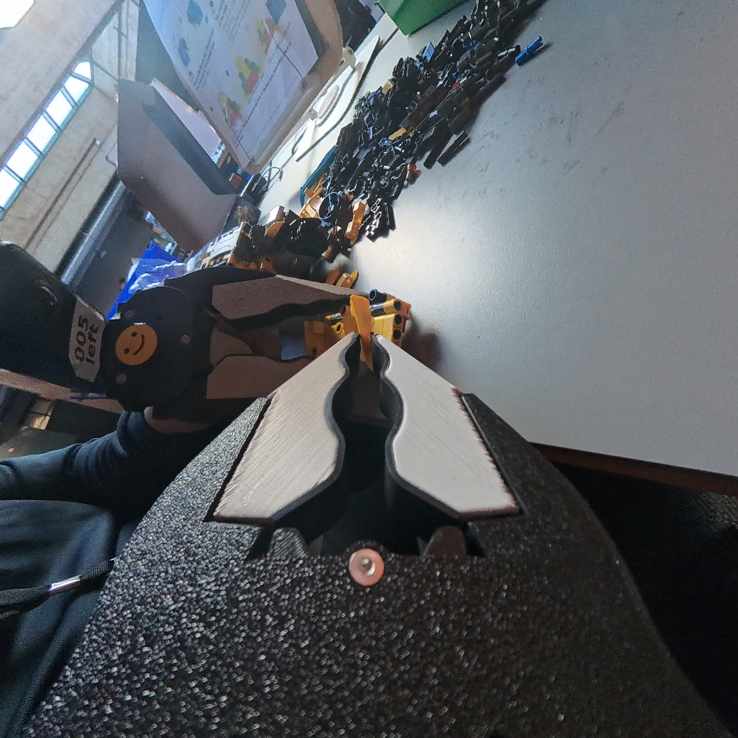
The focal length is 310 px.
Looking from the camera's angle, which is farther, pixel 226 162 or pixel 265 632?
pixel 226 162

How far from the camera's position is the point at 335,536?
0.764ft

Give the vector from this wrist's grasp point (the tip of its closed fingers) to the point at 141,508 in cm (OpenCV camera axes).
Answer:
(-24.2, 16.2, 17.7)

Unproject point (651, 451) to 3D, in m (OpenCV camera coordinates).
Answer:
(0.078, 0.023, 0.086)

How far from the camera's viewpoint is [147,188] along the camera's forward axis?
0.83 metres

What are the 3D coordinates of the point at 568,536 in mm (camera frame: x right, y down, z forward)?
(39, 32, 60)

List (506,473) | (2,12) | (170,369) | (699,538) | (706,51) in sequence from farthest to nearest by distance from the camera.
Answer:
(2,12), (699,538), (170,369), (706,51), (506,473)

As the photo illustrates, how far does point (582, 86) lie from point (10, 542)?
0.50 m

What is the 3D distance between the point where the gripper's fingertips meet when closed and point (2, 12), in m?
7.62

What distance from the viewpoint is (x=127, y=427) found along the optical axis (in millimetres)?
268

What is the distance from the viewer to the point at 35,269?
12.8cm

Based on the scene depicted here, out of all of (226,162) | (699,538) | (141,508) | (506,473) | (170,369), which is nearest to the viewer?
(506,473)

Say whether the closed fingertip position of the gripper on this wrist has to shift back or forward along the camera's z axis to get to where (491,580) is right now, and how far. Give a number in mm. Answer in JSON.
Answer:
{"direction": "back", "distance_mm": 103}

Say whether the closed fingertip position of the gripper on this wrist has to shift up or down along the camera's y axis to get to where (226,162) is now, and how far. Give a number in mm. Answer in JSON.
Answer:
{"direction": "up", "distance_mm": 1608}

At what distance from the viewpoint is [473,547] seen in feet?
0.20

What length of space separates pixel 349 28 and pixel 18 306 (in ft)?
7.27

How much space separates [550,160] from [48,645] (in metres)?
0.42

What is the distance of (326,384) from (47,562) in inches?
12.98

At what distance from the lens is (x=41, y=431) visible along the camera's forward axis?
15.289 feet

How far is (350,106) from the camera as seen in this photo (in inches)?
19.74

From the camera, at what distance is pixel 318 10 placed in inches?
15.41

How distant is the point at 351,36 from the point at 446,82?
1917mm

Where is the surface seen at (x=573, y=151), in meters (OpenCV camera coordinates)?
(0.095, -0.101, 0.144)

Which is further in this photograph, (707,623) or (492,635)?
(707,623)

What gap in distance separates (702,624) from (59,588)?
434 mm

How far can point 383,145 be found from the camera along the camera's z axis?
0.30 meters
